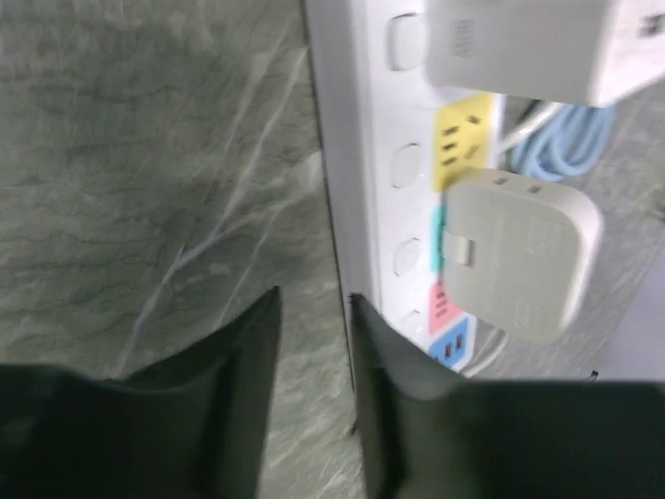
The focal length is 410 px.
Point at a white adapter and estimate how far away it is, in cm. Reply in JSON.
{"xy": [521, 234], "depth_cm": 15.1}
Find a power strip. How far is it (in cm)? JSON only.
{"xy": [400, 135], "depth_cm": 14.3}
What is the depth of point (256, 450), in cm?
10.8
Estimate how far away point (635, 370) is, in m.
0.69
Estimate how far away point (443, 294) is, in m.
0.20
